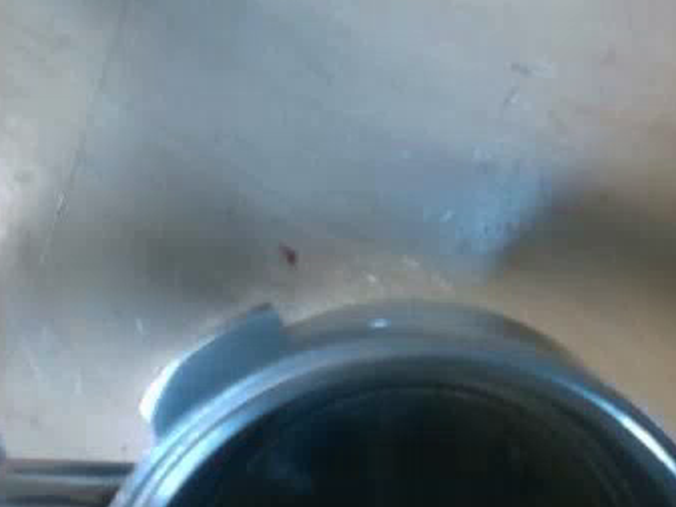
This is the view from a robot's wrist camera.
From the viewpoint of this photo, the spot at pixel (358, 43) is 0.277 metres away.
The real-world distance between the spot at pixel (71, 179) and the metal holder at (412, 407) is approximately 0.196 metres.
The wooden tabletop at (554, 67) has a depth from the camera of 0.267 metres.
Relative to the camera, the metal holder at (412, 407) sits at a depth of 0.117 metres.
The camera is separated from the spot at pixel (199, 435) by 0.103 metres.
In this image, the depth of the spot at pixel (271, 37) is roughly 0.282 metres.
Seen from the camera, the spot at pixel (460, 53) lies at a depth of 0.272 metres.
